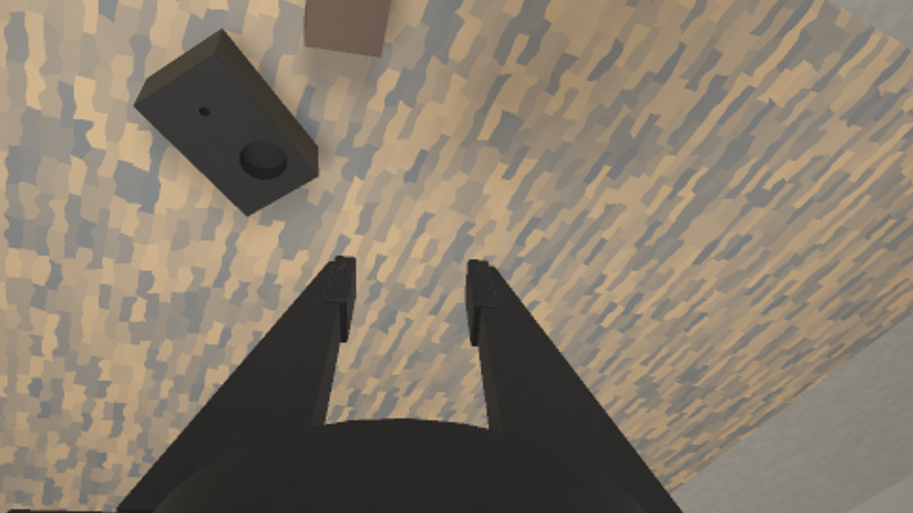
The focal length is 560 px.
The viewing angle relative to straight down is 44°.
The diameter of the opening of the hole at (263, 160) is 0.026 m.
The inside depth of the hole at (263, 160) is 0.012 m.
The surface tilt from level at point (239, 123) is 0°.
